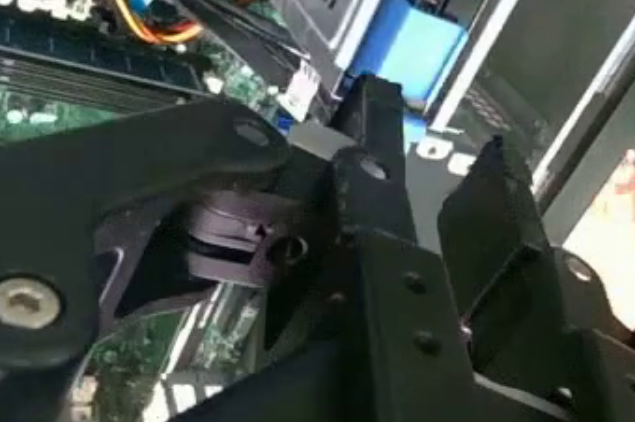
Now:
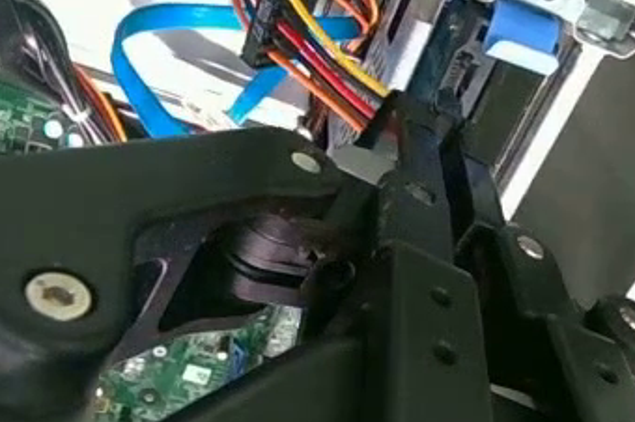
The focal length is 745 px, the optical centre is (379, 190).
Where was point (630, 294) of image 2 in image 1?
[623, 34]
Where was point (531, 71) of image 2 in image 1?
out of view
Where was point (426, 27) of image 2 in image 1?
out of view
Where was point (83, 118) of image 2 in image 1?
out of view
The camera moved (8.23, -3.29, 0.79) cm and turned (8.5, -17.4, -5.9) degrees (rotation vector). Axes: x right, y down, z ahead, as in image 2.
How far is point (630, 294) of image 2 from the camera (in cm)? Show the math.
Match in image 1: (623, 34)
Lens distortion: small
Without the rotation = (623, 34) rotated by (-8.5, 17.4, 5.9) degrees = (915, 173)
Disparity in x = 915 − 630 = 285 px
Pixels from centre = 915 − 379 = 536 px
Depth = (focal length × move right − pixels from centre × move ahead) / disparity = (745 × 8.23 − 536 × 0.79) / 285 = (6131.35 − 423.44) / 285 = 5707.91 / 285 = 20.0 cm
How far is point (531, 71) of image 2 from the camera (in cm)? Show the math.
Match in image 1: out of view, so can't triangulate
Depth by eye ≈ 17.7 cm
